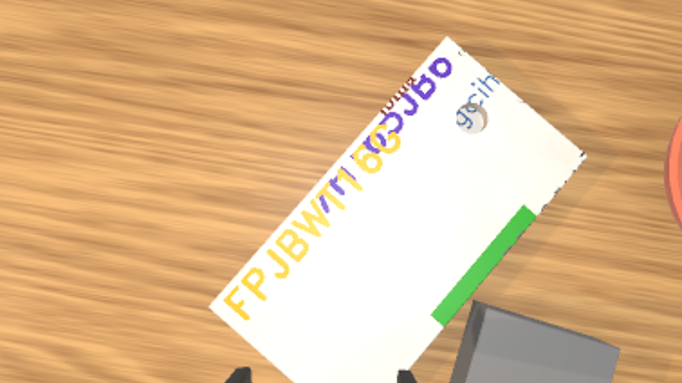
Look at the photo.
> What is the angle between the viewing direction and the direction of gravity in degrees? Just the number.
7
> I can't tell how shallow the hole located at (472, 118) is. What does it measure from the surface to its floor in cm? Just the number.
0.7
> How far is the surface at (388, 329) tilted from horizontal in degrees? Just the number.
0
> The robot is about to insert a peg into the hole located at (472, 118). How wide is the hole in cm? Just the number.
1.3
